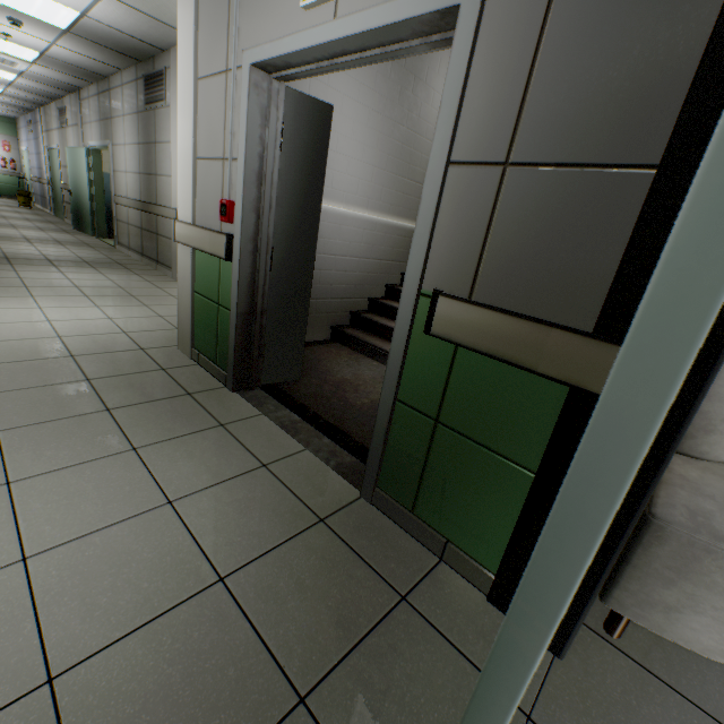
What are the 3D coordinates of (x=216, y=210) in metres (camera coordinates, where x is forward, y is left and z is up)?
(2.62, 1.05, 1.09)

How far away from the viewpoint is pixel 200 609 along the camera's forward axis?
49.7 inches

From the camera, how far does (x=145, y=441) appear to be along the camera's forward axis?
2059mm

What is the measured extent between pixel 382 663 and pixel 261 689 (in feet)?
1.27

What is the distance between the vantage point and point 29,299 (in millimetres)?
4012

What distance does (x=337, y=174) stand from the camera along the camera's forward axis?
12.3 feet

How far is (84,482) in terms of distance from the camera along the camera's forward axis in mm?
1705

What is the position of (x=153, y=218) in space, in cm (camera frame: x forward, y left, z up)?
(659, 380, 261)

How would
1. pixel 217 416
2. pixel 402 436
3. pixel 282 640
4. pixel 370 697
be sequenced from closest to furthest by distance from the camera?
pixel 370 697 → pixel 282 640 → pixel 402 436 → pixel 217 416

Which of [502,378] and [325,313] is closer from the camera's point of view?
[502,378]

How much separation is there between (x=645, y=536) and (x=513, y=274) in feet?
3.36

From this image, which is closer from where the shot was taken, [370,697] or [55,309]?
[370,697]

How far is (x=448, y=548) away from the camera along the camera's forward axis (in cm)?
160

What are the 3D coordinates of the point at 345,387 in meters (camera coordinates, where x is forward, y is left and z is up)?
(3.22, 0.15, -0.23)

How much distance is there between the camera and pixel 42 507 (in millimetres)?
1540

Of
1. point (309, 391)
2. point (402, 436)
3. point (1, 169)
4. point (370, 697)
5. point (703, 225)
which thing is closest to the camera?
point (703, 225)

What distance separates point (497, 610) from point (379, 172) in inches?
164

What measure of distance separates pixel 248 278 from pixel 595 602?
8.59 feet

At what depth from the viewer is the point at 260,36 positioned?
202 cm

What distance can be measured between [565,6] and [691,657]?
2319 mm

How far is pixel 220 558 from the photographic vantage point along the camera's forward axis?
146 cm

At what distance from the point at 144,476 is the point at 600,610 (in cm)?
216
